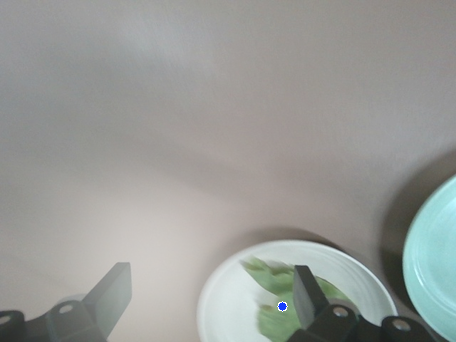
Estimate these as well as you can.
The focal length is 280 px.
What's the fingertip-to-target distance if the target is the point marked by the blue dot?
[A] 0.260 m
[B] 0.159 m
B

